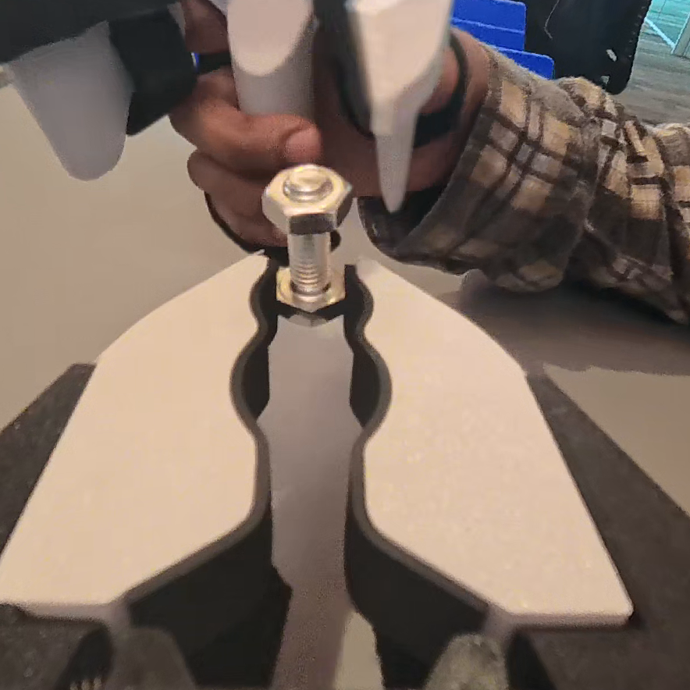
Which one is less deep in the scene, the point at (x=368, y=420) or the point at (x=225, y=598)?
point at (x=225, y=598)
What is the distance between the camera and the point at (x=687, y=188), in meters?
0.322
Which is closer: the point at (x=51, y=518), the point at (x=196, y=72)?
point at (x=51, y=518)
